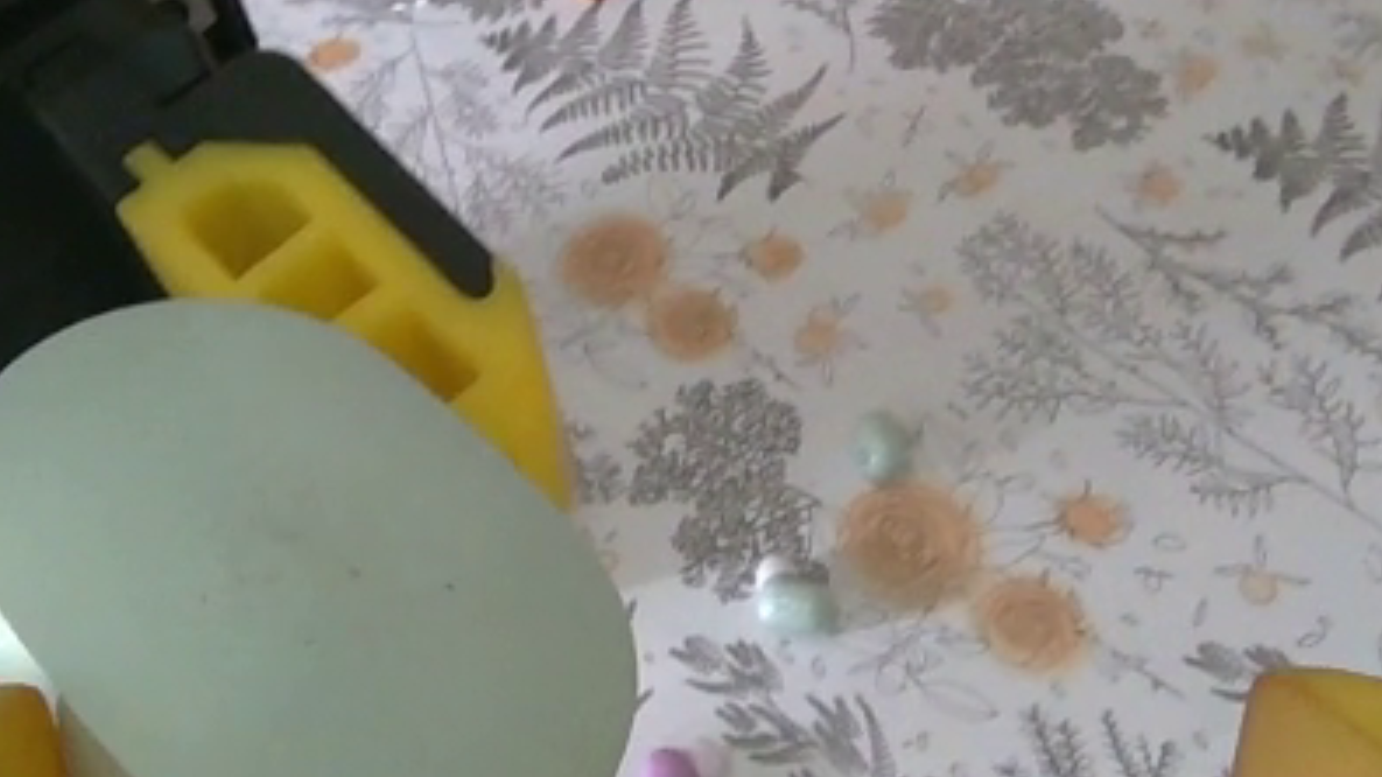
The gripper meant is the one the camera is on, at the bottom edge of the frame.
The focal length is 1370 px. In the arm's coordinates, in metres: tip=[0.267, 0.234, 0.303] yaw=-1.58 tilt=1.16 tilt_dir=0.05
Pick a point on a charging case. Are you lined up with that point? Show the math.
Charging case: at (295, 652)
Where the gripper would land, going straight down: (662, 769)
Offset right in the image ≈ -0.025 m
Offset up in the image ≈ 0.007 m
Image right, in the arm's axes = (cos(yaw), sin(yaw)) = (cos(-1.58), sin(-1.58)) = (-0.009, -1.000)
Image up, in the arm's axes = (-sin(yaw), cos(yaw)) = (1.000, -0.009)
Move = offset right · image right + offset up · image up = -0.025 · (-0.009, -1.000) + 0.007 · (1.000, -0.009) = (0.007, 0.025) m
New position = tip + move = (0.267, 0.234) + (0.007, 0.025) = (0.274, 0.259) m
Length of the move = √(0.007² + 0.025²) = 0.026 m
Lined up (within 0.02 m)? 0.026 ≥ 0.02, so no
